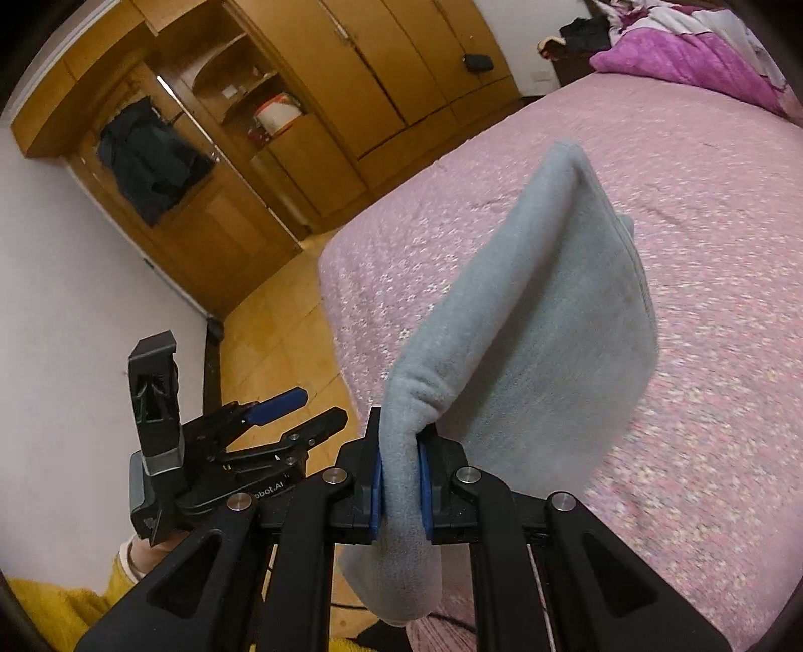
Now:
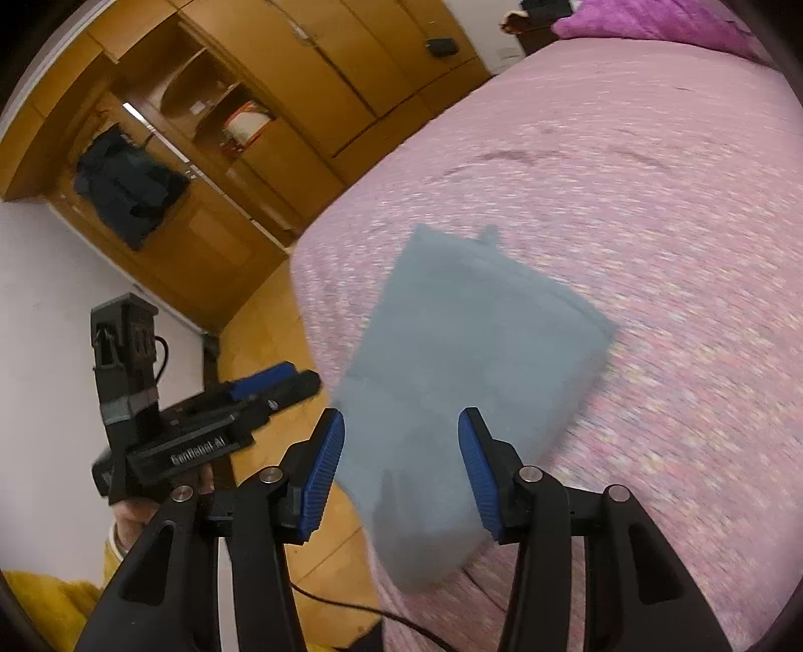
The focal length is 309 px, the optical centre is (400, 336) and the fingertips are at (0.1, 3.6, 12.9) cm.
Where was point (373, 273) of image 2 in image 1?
[412, 288]
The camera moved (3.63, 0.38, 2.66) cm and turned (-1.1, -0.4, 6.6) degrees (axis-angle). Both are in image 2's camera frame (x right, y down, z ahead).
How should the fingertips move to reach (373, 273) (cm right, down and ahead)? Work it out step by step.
Match in image 1: (412, 288)
Lens distortion: small
Corrected for the turn = (412, 288) rotated by (1.1, 0.4, -6.6) degrees = (408, 281)
Parallax in x = 408 − 373 = 35 px
Pixels from centre = 408 − 400 = 8 px
Depth = (focal length × move right − pixels from centre × move ahead) / parallax = (309 × 3.63 − 8 × 2.66) / 35 = (1121.67 − 21.28) / 35 = 1100.39 / 35 = 31.4 cm
Right of the camera = (x − centre x) × depth / focal length = (373 − 400) × 31.4 / 309 = -2.7 cm
Down from the camera = (y − centre y) × depth / focal length = (273 − 336) × 31.4 / 309 = -6.4 cm
From the fingertips = (right, down, depth) − fingertips = (-2.7, -6.4, 31.4) − (0.1, 3.6, 12.9) = (-2.8, -10.0, 18.5) cm
Between the fingers? no
